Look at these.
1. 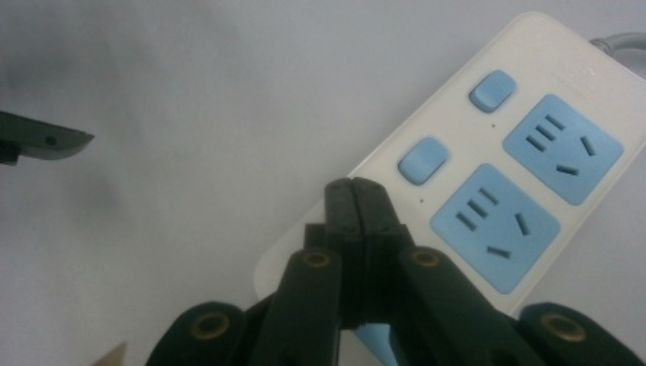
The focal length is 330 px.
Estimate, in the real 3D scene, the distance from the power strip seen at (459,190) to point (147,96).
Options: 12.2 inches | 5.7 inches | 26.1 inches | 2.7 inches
5.7 inches
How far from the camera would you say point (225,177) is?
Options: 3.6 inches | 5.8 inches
5.8 inches
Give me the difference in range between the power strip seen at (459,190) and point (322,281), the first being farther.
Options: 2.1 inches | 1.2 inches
2.1 inches
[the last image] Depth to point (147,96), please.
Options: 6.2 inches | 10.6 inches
6.2 inches
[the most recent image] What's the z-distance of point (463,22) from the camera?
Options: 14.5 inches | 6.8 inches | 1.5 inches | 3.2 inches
6.8 inches
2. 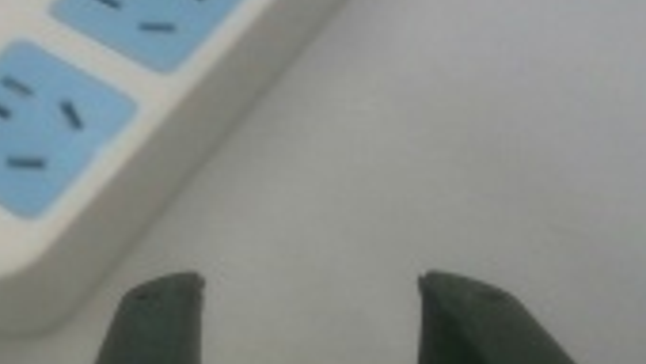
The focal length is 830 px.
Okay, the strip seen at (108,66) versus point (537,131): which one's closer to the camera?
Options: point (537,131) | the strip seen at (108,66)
the strip seen at (108,66)
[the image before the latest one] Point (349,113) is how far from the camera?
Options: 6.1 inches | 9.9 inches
6.1 inches
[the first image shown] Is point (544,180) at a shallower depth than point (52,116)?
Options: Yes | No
Yes
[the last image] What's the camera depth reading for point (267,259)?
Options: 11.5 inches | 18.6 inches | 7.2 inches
7.2 inches
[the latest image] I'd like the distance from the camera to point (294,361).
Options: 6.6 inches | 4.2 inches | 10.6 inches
6.6 inches
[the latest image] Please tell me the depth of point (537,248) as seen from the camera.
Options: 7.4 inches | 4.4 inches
7.4 inches
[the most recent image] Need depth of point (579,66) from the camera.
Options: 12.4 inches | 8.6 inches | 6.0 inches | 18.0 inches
8.6 inches
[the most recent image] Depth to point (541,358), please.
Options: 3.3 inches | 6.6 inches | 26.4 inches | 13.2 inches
3.3 inches
